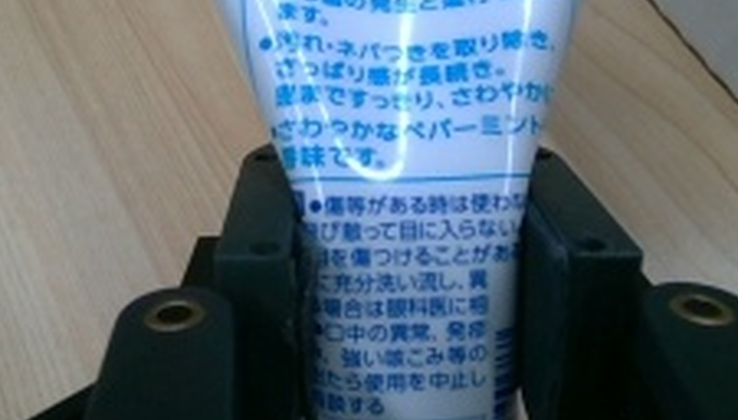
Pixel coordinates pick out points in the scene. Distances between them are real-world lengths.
point (x=480, y=93) distance from point (x=313, y=270)	1.1 in
estimated depth of point (x=260, y=346)	3.0 in
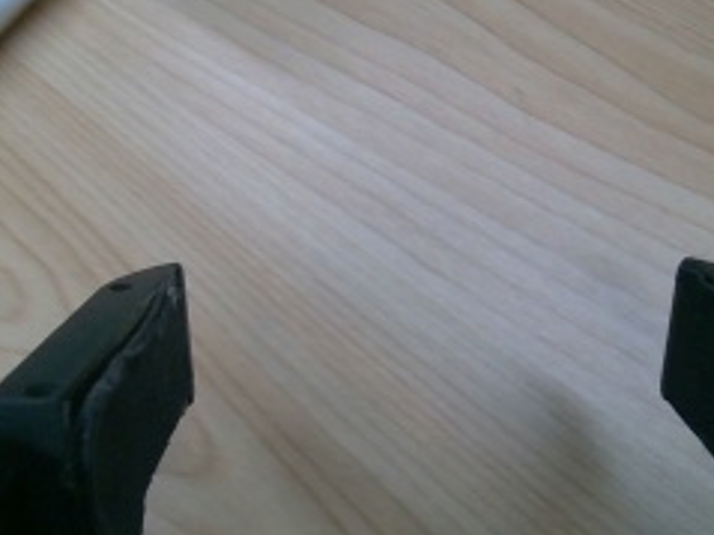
point (x=258, y=369) distance from point (x=7, y=282)	2.2 in
estimated depth of point (x=94, y=384)	2.6 in
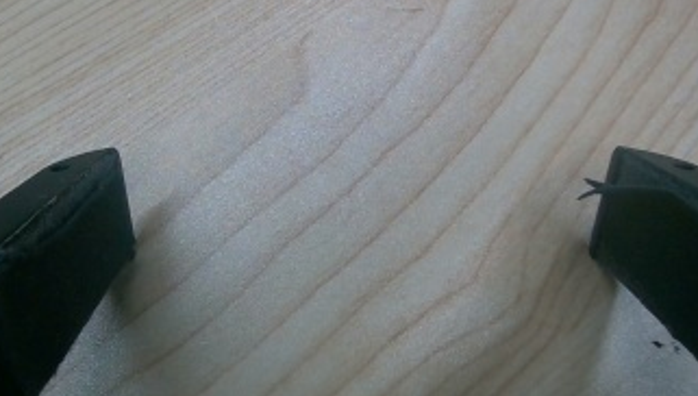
point (x=527, y=225) distance from point (x=316, y=170)	1.8 in
estimated depth of point (x=527, y=225)	4.0 in
